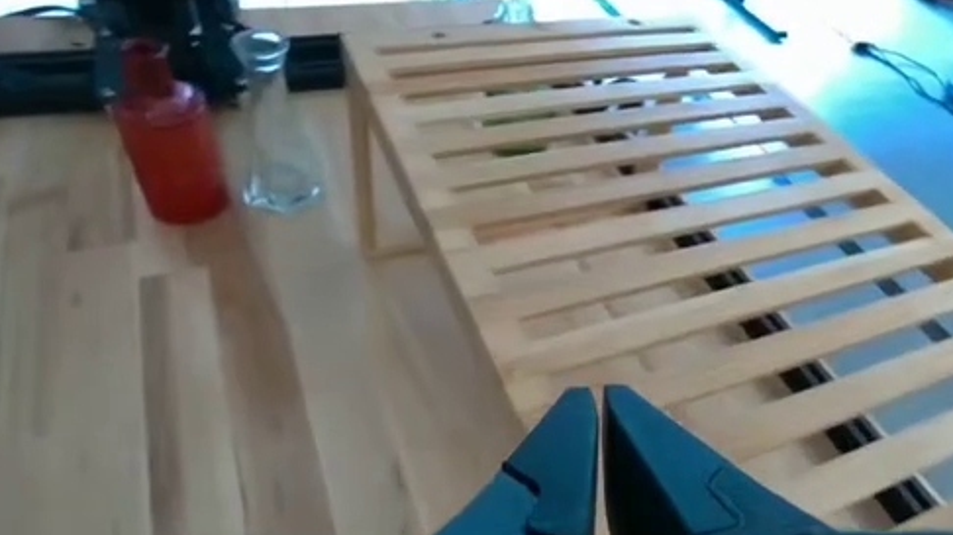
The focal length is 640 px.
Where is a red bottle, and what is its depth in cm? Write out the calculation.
Pixel: (161, 116)
Endpoints: (132, 40), (202, 219)
Apparent size = √((202 - 132)² + (219 - 40)²) = 192 px
Actual size ≈ 12.8 cm
Depth = focal length × actual size / apparent size = 640 × 12.8 / 192 = 42.7 cm
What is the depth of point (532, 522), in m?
0.06
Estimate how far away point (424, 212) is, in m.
0.28
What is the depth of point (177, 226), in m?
0.48
